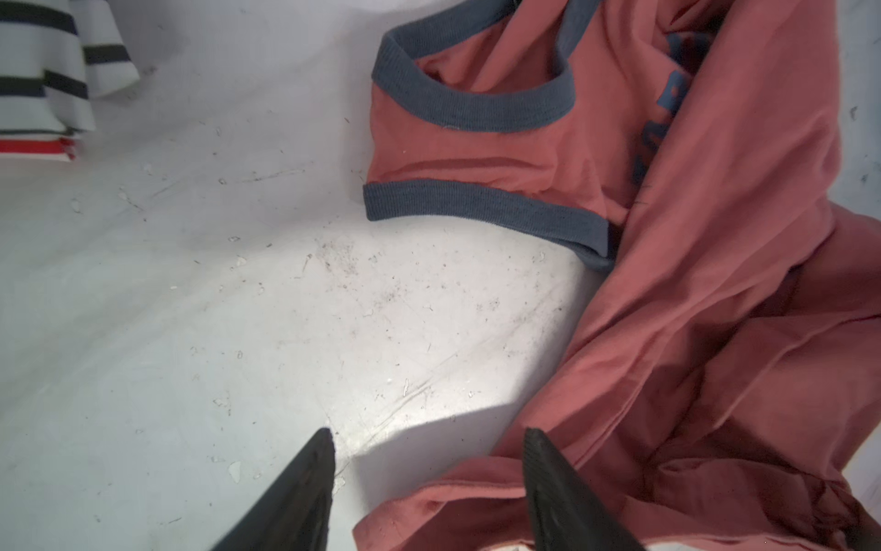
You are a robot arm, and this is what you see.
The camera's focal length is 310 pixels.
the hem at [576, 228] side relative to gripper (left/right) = right
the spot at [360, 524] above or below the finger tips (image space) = below
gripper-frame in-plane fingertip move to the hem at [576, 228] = right 8.3 cm, up 2.8 cm
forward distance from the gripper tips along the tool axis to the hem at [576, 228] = 10.9 cm
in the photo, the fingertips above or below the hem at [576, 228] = below
